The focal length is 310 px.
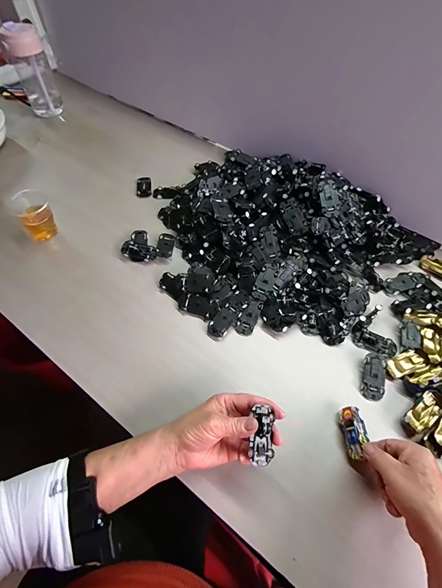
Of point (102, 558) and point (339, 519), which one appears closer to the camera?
point (102, 558)

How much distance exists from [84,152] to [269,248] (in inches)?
20.99

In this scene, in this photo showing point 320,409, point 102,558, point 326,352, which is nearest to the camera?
point 102,558

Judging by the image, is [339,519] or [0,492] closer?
[0,492]

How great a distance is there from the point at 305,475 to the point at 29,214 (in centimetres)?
60.0

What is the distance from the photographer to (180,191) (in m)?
0.651

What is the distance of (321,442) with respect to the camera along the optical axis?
0.409m

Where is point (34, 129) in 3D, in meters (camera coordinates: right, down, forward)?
(-0.470, -0.416, 0.781)

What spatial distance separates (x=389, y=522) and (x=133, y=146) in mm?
835

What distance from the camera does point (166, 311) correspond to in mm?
509

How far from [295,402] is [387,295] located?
0.253 metres

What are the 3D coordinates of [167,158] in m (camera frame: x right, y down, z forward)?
(-0.123, -0.313, 0.715)

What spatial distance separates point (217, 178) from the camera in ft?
1.964

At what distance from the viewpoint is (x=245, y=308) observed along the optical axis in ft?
1.630

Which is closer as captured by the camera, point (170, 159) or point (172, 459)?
point (172, 459)

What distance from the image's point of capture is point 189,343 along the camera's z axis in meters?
0.479

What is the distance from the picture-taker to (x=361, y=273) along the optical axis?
538mm

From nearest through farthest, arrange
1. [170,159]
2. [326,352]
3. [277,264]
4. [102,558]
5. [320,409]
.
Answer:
[102,558]
[320,409]
[326,352]
[277,264]
[170,159]

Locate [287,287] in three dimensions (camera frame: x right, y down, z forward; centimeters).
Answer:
(11.5, -1.1, 53.4)

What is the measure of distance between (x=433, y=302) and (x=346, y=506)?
346 mm

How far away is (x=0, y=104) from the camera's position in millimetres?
860

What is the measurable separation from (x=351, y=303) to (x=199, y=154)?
0.496 metres

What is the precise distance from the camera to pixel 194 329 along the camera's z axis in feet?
1.605
